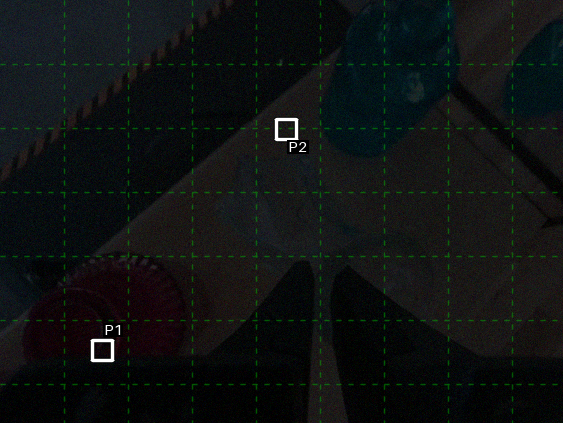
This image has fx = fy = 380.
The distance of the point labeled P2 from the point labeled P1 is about 19.1 centimetres.
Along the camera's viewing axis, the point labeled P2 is 27.1 centimetres out.
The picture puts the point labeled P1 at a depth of 12.1 centimetres.
